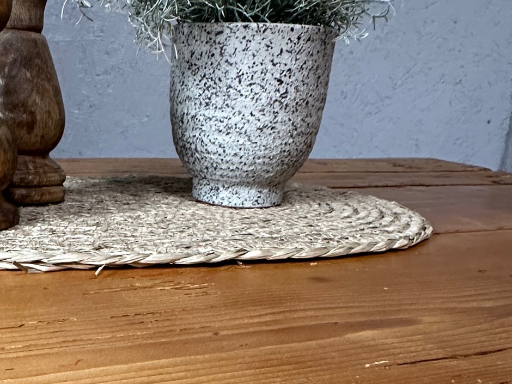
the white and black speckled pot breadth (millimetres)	109
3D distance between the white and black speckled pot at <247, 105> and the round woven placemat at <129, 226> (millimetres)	119
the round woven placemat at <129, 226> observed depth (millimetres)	675
